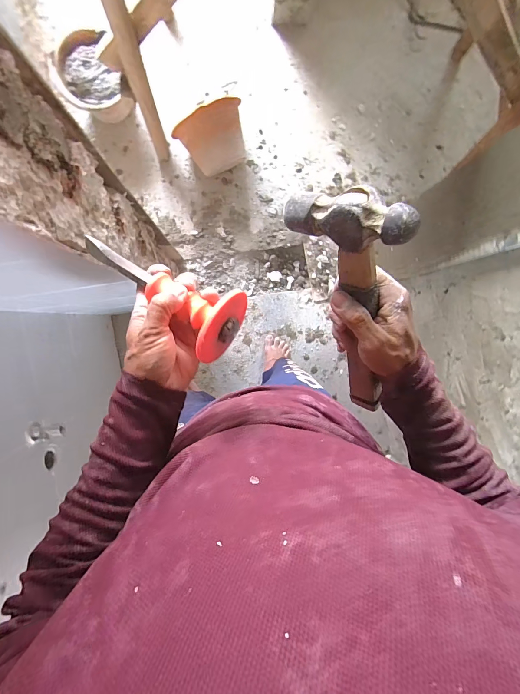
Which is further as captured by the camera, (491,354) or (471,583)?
(491,354)

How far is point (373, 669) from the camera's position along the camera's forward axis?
5.39 inches

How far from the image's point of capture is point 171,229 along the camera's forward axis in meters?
1.221

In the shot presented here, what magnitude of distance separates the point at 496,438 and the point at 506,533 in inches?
25.92

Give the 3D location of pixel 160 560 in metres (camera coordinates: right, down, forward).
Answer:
(-0.063, 0.134, 0.203)

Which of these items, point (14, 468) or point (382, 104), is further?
point (382, 104)

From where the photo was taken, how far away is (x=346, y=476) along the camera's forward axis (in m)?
0.249

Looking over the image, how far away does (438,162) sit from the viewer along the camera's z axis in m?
1.262

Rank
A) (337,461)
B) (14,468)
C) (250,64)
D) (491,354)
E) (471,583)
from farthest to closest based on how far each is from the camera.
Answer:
(250,64) > (491,354) > (14,468) > (337,461) > (471,583)

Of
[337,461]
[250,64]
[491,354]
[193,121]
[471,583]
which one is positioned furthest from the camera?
[250,64]

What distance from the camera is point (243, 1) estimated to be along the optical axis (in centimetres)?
110.7

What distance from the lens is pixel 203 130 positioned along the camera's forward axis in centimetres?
102.8

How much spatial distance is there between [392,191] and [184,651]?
4.663 feet

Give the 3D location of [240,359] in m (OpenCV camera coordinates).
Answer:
(-0.081, 0.053, 1.322)

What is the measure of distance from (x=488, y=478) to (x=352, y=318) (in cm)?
22.1

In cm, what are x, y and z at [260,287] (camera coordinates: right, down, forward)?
(0.3, -23.9, 129.8)

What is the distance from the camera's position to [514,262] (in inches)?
24.44

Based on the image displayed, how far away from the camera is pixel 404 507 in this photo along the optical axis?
213mm

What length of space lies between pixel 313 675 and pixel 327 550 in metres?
0.056

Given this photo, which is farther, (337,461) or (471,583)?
(337,461)

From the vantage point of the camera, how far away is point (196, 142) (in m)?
1.063

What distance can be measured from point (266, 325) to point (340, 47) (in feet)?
3.472

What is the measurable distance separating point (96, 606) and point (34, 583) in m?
0.123
